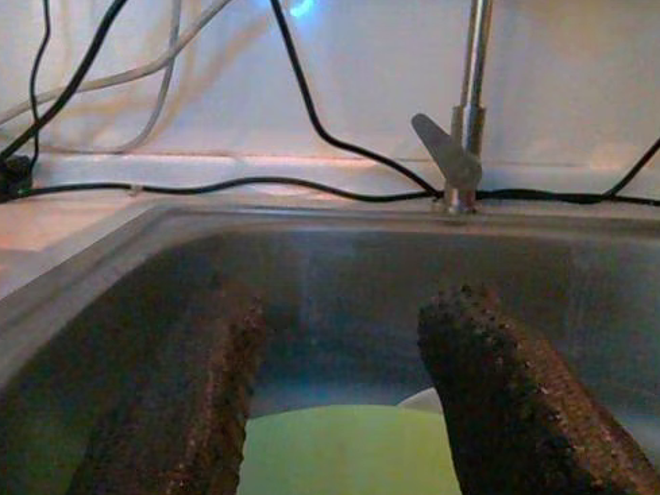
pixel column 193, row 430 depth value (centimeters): 6.1
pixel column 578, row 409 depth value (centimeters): 6.6
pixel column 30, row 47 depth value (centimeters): 50.7
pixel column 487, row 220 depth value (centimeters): 46.3
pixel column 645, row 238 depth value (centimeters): 44.3
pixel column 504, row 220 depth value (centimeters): 46.6
